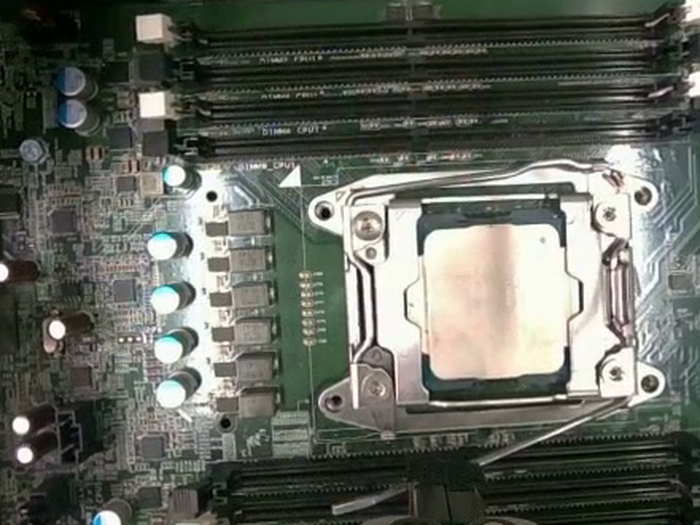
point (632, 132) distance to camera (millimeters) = 181
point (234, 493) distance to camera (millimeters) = 188
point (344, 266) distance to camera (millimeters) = 188
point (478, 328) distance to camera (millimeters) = 180
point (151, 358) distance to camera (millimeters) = 192
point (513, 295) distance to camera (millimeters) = 179
